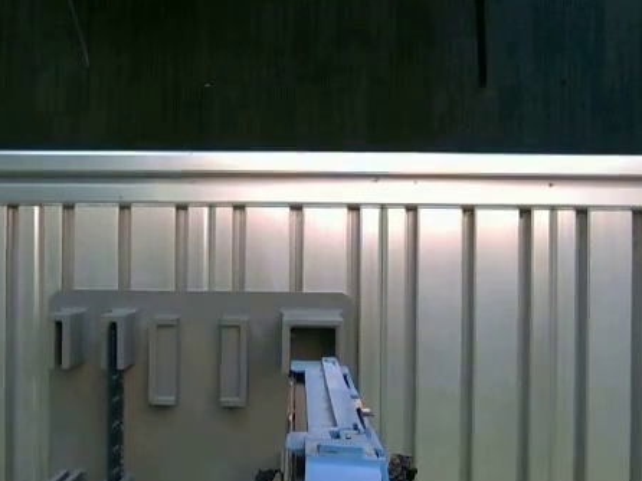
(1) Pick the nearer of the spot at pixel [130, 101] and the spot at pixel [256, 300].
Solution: the spot at pixel [256, 300]
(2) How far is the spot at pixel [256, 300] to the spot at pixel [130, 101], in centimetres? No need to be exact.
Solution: about 95 cm
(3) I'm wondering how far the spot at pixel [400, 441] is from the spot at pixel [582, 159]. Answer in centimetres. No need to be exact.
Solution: about 23 cm
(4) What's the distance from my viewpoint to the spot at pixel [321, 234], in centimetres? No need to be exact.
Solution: about 39 cm
